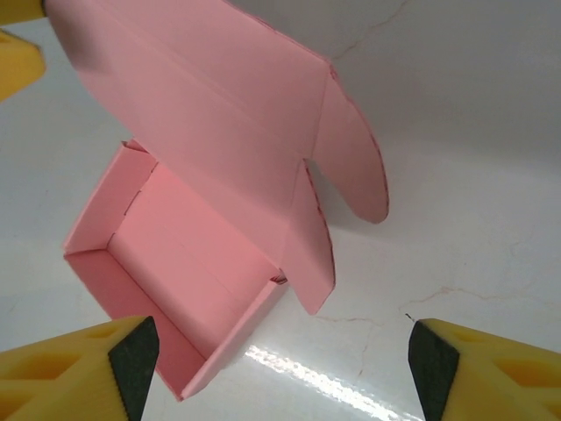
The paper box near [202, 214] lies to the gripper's left.
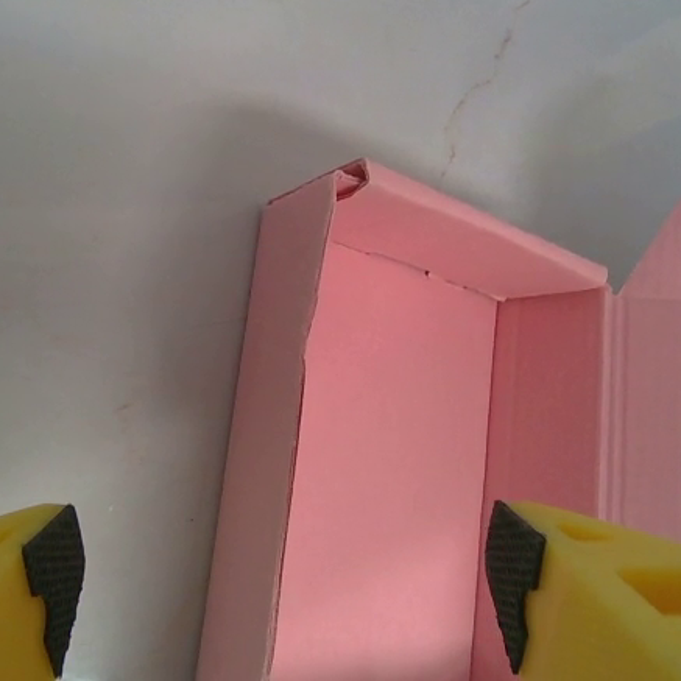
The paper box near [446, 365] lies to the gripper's right.
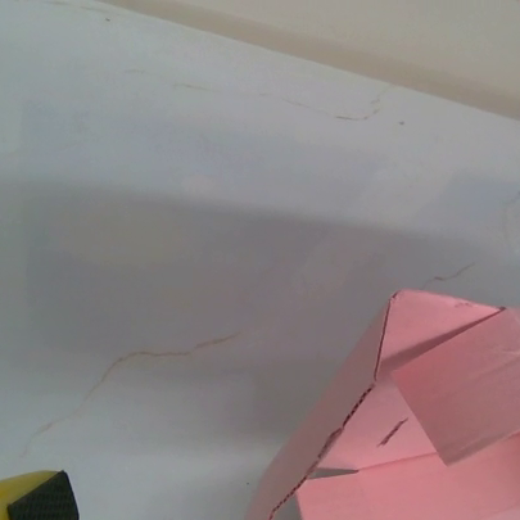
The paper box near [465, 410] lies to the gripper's right.
